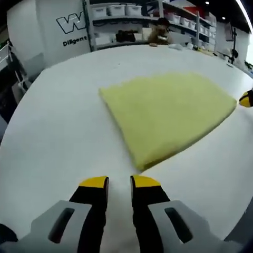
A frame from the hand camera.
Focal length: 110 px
how far between the folded pale yellow garment at (168, 113) and the white table at (55, 131)
(in cm)

22cm.

how far between the spot at (188, 175) and the spot at (139, 56)
(in cm)

58cm.

how far between the spot at (116, 177) and the spot at (202, 163)
(in cm)

12cm.

how far between the spot at (125, 219) and the spot at (116, 37)
(in cm)

232cm.

Which sits in front relative to the camera, the folded pale yellow garment at (168, 113) or the spot at (116, 37)?

The folded pale yellow garment at (168, 113).

How far from the camera would you say the white table at (55, 131) is? (in cm)

19cm.

